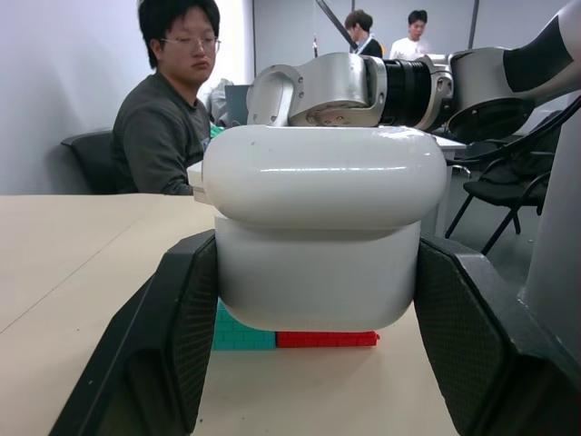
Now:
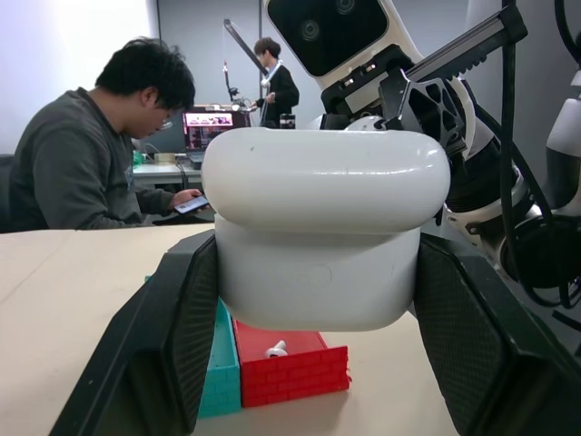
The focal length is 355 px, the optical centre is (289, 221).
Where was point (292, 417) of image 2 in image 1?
[318, 363]
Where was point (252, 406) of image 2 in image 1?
[285, 347]
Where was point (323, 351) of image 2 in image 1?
hidden
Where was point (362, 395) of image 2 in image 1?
[388, 358]
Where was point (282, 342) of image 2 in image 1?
hidden
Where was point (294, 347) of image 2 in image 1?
hidden
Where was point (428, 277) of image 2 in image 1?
on the gripper
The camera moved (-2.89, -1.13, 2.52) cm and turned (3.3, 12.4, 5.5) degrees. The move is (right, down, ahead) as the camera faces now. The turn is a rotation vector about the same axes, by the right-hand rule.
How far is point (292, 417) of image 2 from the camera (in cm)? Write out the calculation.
Match in image 1: (318, 363)
Lens distortion: small
Without the rotation = (318, 363) rotated by (-3.3, -12.4, -5.5) degrees = (256, 388)
Parallax in x = 256 - 292 = -36 px
Pixels from centre = 256 - 289 = -33 px
Depth = (focal length × move right - pixels from centre × move ahead) / parallax = (355 × (-2.89) - (-33) × 2.52) / (-36) = (-1025.95 - (-83.16)) / (-36) = -942.79 / (-36) = 26.2 cm
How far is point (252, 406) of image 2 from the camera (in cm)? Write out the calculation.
Match in image 1: (285, 347)
Lens distortion: small
Without the rotation = (285, 347) rotated by (-3.3, -12.4, -5.5) degrees = (220, 377)
Parallax in x = 220 - 252 = -32 px
Pixels from centre = 220 - 289 = -69 px
Depth = (focal length × move right - pixels from centre × move ahead) / parallax = (355 × (-2.89) - (-69) × 2.52) / (-32) = (-1025.95 - (-173.88)) / (-32) = -852.07 / (-32) = 26.6 cm
